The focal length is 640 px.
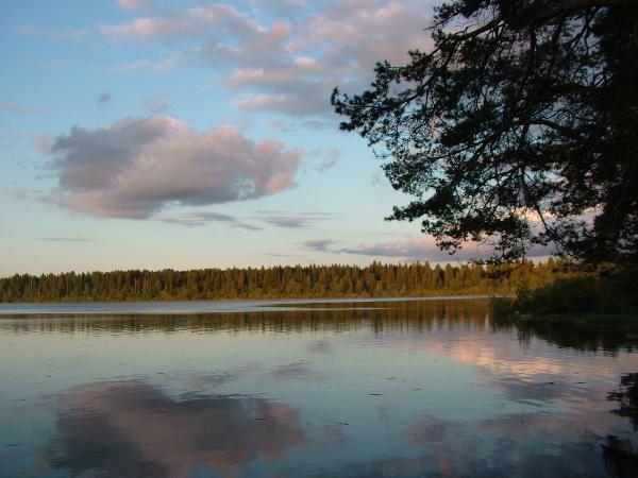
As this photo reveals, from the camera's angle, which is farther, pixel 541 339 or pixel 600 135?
pixel 541 339

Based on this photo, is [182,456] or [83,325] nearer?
[182,456]

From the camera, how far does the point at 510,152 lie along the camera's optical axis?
16.0 metres

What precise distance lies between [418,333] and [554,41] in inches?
1180

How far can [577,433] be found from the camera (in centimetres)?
1384

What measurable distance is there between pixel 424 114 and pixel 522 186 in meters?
3.20

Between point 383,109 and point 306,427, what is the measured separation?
27.0 ft

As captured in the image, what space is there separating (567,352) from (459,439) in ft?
57.4

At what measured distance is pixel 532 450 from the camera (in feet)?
41.2

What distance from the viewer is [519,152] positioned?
15.9 meters

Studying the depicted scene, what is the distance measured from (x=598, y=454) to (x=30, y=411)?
14.2m

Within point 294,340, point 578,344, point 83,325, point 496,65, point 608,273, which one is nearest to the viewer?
point 496,65

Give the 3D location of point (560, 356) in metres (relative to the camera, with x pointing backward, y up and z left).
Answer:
(-27.47, -5.08, -10.45)

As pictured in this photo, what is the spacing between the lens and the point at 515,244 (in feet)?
57.6

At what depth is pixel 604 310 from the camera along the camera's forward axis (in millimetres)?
50688

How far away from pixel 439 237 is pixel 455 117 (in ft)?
11.0

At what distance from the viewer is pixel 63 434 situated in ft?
48.2

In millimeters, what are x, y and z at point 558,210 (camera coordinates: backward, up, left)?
(-17797, 789, -6713)

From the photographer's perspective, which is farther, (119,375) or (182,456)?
(119,375)

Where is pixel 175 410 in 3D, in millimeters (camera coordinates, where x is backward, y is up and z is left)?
(-17406, -4702, 3916)

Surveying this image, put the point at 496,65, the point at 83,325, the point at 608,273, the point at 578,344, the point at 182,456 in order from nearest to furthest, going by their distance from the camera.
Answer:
the point at 182,456, the point at 496,65, the point at 608,273, the point at 578,344, the point at 83,325

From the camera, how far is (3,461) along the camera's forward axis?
494 inches

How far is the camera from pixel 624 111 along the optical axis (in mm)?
13086
